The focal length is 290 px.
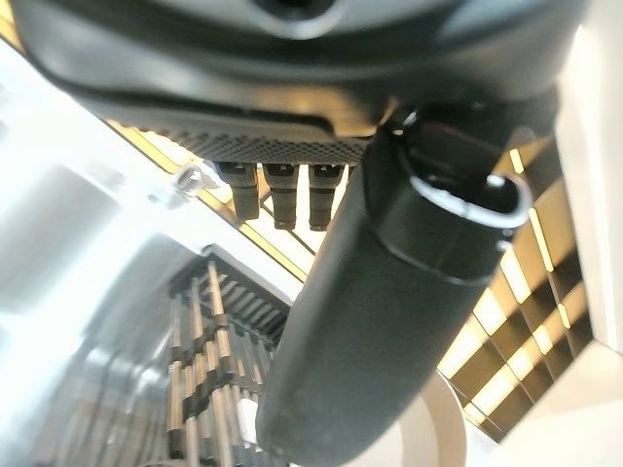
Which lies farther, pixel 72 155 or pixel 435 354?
pixel 72 155

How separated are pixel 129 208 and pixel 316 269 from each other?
0.356m

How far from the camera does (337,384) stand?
7.1 centimetres

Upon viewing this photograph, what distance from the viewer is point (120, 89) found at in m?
0.048

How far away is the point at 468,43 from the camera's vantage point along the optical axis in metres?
0.041

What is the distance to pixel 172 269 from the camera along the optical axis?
0.384 meters

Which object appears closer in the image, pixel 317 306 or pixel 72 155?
pixel 317 306

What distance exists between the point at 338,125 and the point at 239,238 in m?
0.393

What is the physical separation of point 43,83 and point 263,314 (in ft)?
1.198

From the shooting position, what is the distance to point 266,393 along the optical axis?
90 mm

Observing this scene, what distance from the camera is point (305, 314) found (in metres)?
0.071

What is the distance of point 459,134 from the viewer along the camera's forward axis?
50 millimetres

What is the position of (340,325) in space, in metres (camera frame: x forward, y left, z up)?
(0.064, -0.003, -0.017)

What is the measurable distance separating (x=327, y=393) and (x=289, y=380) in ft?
0.035

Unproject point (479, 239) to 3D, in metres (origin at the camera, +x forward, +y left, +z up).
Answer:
(0.052, -0.027, 0.001)

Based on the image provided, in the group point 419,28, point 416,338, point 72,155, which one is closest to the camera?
point 419,28

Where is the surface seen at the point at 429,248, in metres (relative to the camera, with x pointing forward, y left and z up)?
(0.053, -0.019, 0.000)

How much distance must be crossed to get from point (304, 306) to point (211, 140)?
4.5 cm

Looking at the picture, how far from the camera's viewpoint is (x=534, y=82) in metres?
0.047

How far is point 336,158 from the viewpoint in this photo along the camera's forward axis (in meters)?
0.076

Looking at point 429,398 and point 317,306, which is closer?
point 317,306

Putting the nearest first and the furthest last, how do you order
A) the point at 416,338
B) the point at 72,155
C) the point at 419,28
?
the point at 419,28 < the point at 416,338 < the point at 72,155

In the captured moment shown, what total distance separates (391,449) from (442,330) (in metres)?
0.336
